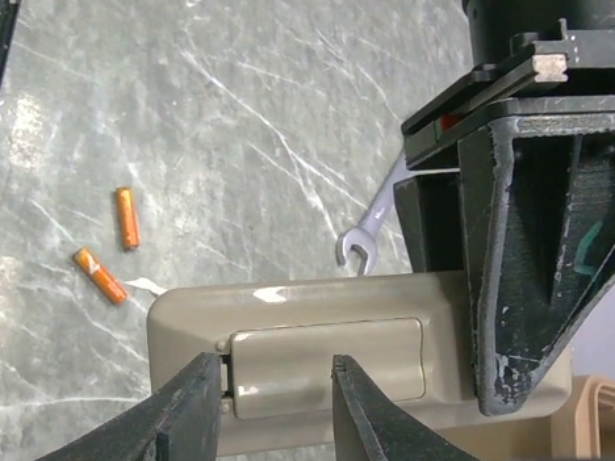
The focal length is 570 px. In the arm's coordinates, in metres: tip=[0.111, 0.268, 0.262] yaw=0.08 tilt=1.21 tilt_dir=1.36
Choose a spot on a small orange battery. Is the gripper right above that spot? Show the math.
Small orange battery: pixel (99, 273)
Going straight down, the gripper lands at: (264, 367)
Offset right in the image ≈ 0.027 m, ignoring height (the point only appears left of the landing spot because of the viewpoint)
Offset up in the image ≈ 0.085 m
Image right, in the arm's axes = (cos(yaw), sin(yaw)) = (cos(0.08), sin(0.08)) = (0.997, 0.080)
Image up, in the arm's axes = (-sin(yaw), cos(yaw)) = (-0.080, 0.997)
Move = offset right × image right + offset up × image up = 0.027 × (0.997, 0.080) + 0.085 × (-0.080, 0.997) = (0.020, 0.087) m
Goal = tip + move = (0.111, 0.268) + (0.020, 0.087) = (0.131, 0.355) m
Length of the move = √(0.020² + 0.087²) = 0.089 m
Lined up (within 0.02 m)? 0.089 ≥ 0.02, so no
